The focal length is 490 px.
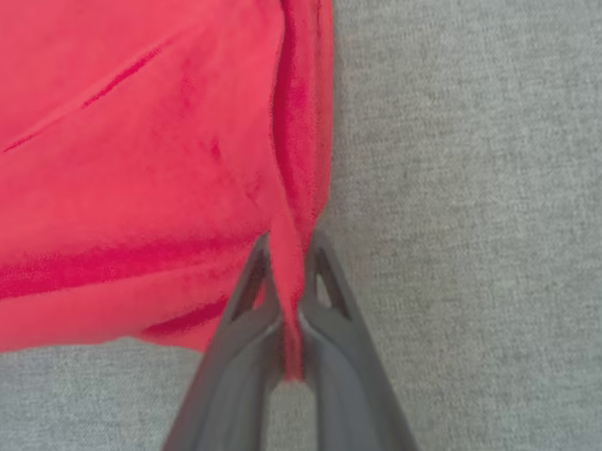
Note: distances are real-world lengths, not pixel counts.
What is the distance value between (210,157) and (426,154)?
0.06 metres

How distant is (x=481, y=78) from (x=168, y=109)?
3.53 inches

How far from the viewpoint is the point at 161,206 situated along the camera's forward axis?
0.14 metres

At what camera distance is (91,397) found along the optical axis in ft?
0.46

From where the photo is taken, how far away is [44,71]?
15.7 cm

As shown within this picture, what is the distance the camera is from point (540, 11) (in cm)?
13.5

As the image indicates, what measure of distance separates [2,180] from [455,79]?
5.44 inches

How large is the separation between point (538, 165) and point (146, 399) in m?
0.13

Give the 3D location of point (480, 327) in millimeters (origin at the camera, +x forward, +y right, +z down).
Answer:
(127, 47, 27)

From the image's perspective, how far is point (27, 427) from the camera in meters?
0.14

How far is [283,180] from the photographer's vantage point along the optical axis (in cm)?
13.0

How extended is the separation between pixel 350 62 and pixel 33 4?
0.11 metres

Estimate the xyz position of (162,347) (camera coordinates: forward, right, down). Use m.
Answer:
(0.142, -0.040, 0.036)

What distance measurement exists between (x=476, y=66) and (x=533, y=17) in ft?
0.07

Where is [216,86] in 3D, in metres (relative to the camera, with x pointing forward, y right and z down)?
(0.144, -0.025, -0.041)

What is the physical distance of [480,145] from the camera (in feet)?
0.43

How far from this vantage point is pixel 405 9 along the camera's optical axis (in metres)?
0.14

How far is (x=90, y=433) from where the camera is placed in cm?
14.0
